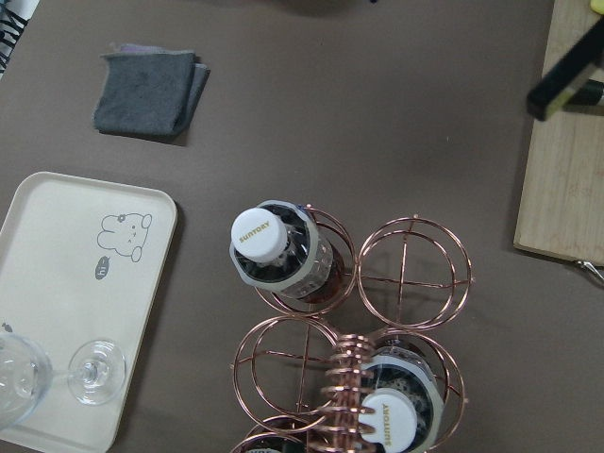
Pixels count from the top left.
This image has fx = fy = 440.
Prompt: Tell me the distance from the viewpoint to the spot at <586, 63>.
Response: 254 mm

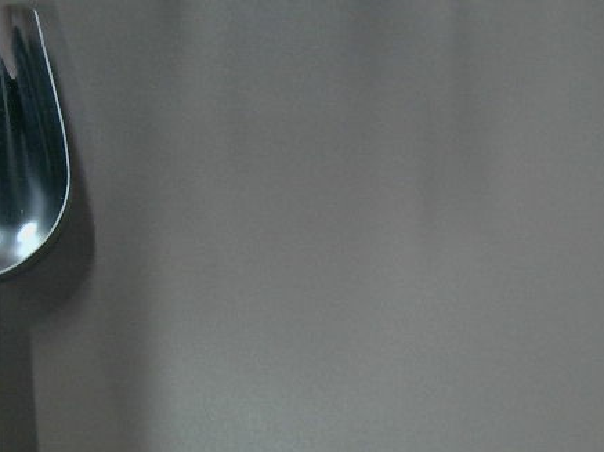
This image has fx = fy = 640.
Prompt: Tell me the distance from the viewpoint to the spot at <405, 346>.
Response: 352 mm

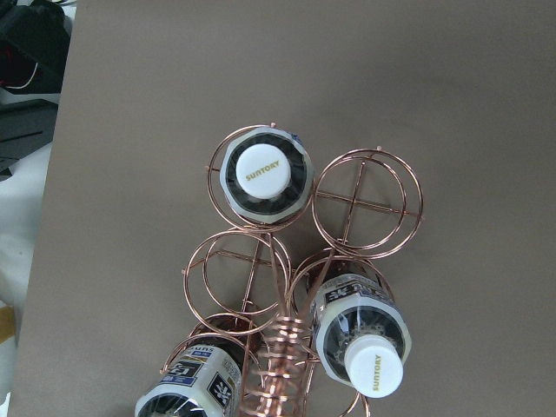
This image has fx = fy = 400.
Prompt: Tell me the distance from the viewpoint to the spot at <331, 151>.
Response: 436 mm

